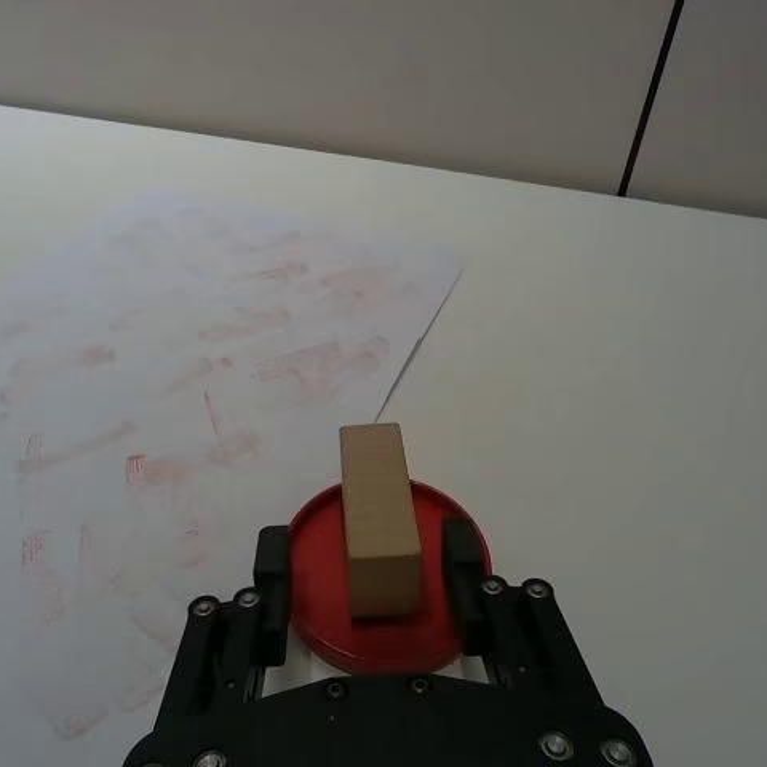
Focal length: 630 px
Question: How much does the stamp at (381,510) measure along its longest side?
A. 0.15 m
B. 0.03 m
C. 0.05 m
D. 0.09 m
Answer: C

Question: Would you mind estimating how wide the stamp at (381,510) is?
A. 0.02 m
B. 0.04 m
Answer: A

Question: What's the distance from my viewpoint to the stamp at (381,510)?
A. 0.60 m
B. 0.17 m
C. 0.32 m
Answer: B

